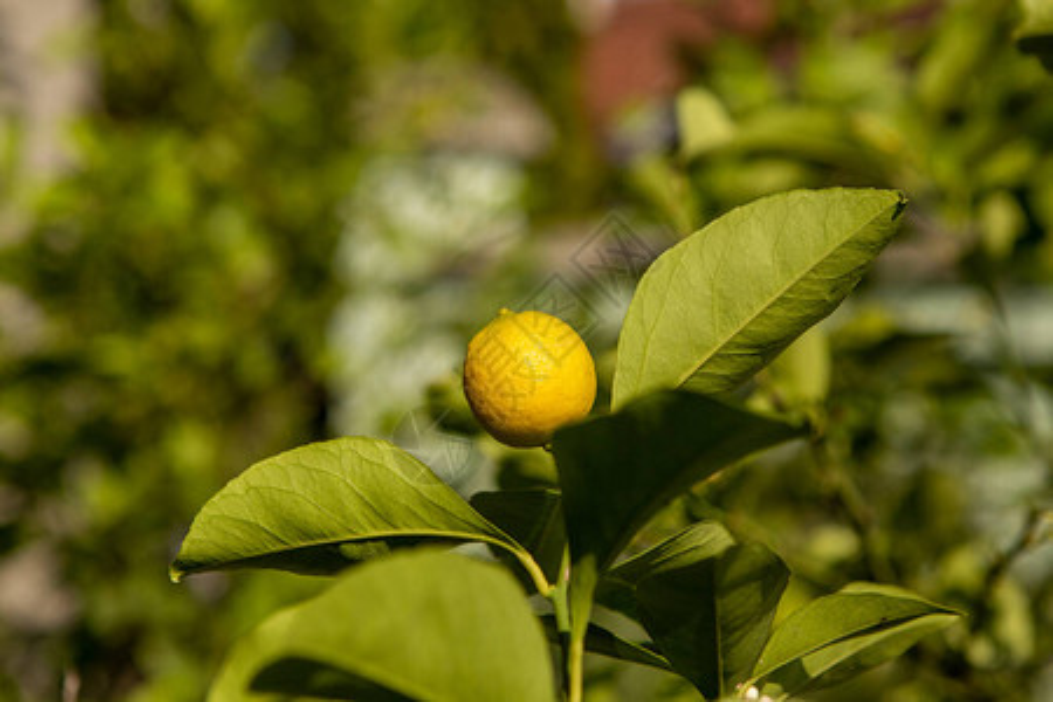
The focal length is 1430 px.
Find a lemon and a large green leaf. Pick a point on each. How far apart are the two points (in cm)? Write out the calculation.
Lemon: at (527, 377), depth ≈ 37.6 cm
Large green leaf: at (331, 513), depth ≈ 37.0 cm
Difference across the image ≈ 6.2 cm
Depth difference = 37.6 - 37.0 = 0.6 cm
Straight-line distance = sqrt(difference across the image^2 + depth difference^2) = sqrt(6.2^2 + 0.6^2) = 6.2 cm
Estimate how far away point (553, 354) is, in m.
0.380
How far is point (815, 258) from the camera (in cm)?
36.1
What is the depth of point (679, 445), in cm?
32.1
